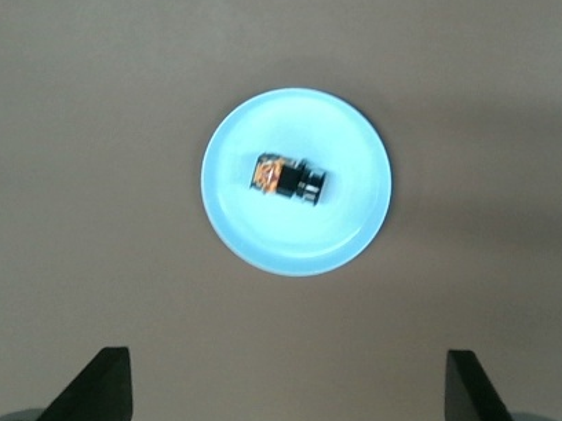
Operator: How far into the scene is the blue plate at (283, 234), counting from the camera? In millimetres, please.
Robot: approximately 544 millimetres
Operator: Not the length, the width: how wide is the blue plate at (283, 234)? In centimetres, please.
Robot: approximately 18.5 centimetres
